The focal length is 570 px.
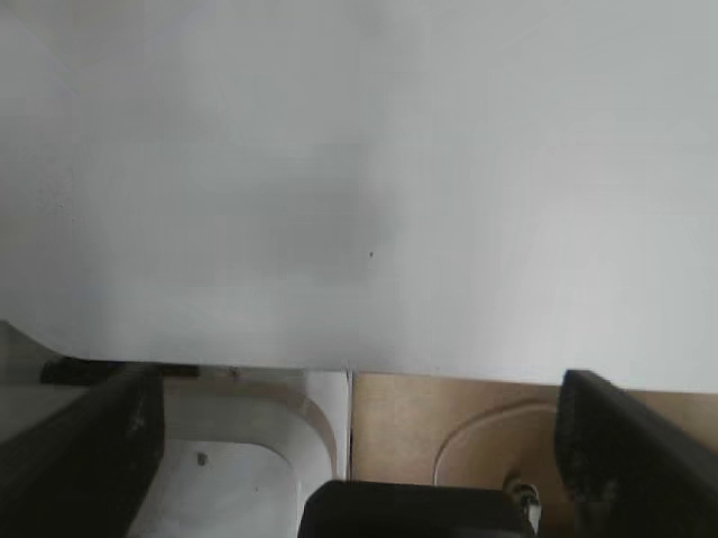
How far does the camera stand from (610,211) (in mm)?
260

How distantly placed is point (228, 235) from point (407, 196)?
8.6cm

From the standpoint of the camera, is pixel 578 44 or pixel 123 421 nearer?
pixel 123 421

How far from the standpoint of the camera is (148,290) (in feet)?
0.894

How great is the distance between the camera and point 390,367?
11.05 inches

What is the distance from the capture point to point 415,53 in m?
0.243

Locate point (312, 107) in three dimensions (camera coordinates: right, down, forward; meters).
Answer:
(-0.027, -0.068, 0.250)

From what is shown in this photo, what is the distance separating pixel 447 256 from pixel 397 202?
0.035 meters

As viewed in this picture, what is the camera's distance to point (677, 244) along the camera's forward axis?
0.864 feet

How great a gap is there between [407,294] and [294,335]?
5.9 centimetres

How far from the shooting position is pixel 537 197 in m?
0.259

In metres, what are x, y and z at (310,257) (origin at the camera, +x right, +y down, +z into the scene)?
(-0.030, -0.001, 0.268)

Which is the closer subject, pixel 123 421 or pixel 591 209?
pixel 123 421

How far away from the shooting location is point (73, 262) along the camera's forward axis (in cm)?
27.0

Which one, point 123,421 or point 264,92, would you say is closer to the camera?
point 123,421

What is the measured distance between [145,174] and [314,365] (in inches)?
4.78

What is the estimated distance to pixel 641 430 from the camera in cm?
9.2

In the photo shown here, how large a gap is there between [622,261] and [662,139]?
57mm

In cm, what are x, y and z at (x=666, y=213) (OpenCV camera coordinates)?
(13.3, -2.1, 26.0)

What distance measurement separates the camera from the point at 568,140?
25.2 centimetres

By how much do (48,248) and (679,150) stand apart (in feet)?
0.961
